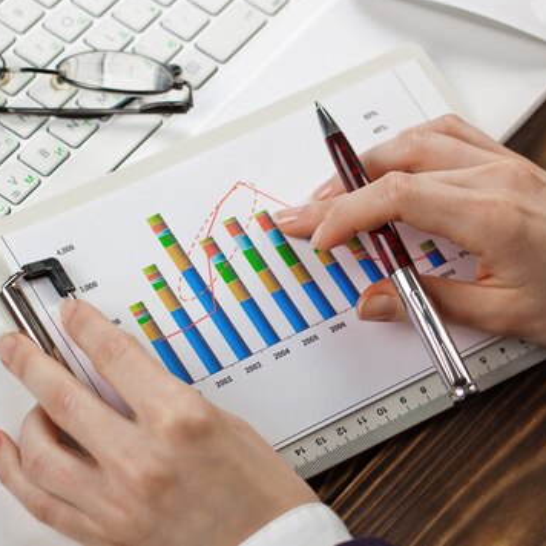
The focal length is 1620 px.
**Question:** Measure the width of the red pen at (402,270) from the image. Use cm. Leave out the unit.
**Answer:** 1.1

**Question:** So how long's the red pen at (402,270)? Use cm. Leave out the unit.
**Answer:** 13.7

